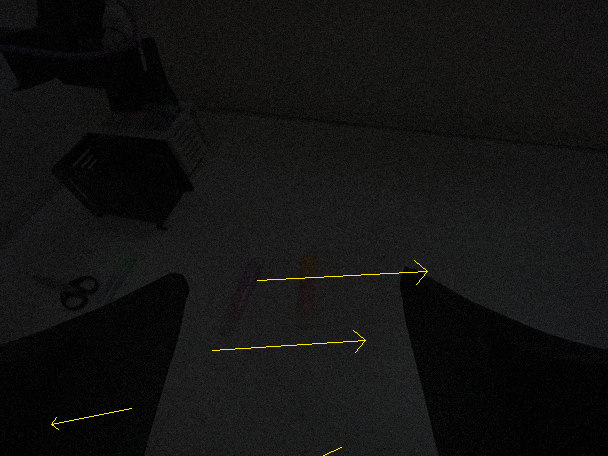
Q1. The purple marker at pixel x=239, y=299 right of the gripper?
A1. No.

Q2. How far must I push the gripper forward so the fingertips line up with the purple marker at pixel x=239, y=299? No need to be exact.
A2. ~21 cm.

